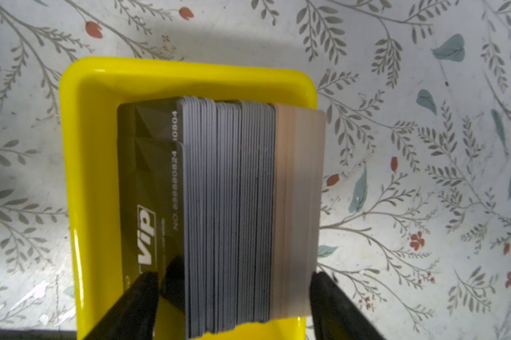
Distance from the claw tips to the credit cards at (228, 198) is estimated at 3.5 centimeters.
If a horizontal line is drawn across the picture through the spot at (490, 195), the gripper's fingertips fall below it.
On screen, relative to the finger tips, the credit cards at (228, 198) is higher.
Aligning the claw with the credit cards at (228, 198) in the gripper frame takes 0.4 centimeters left and 3.3 centimeters up.
